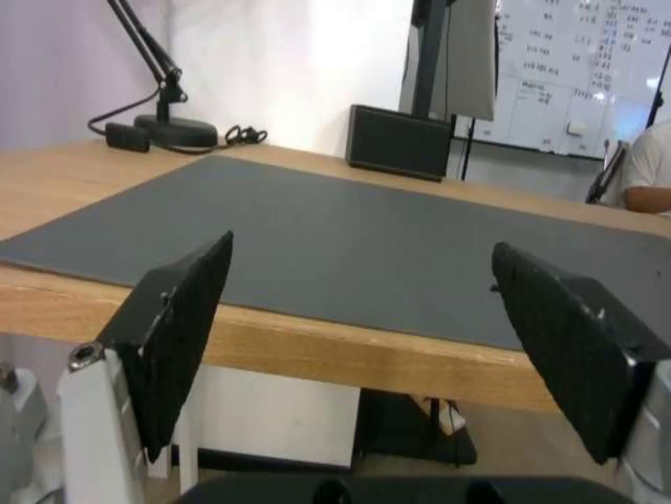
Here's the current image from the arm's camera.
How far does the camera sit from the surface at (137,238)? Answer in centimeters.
Maybe 25.5 cm.

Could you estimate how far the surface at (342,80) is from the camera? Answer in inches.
I'd say 31.1 in.

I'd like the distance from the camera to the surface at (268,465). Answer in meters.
The surface at (268,465) sits about 1.053 m away.

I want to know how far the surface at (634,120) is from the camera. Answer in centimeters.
282.6 cm or so.

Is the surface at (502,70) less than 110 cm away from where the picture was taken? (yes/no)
No.

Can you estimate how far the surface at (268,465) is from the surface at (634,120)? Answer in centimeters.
~351.4 cm

